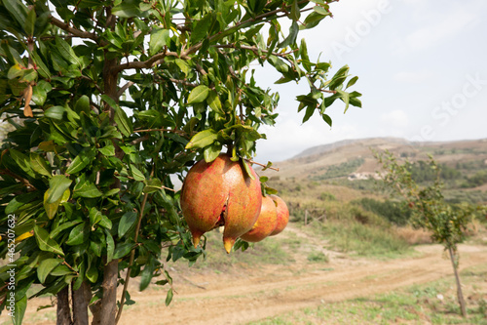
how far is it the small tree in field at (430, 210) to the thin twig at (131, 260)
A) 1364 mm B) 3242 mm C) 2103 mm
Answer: B)
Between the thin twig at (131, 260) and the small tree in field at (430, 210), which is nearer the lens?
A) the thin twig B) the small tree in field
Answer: A)
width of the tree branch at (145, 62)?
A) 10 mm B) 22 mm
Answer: A)
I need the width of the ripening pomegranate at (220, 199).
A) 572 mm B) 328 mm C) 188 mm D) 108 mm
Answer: D)
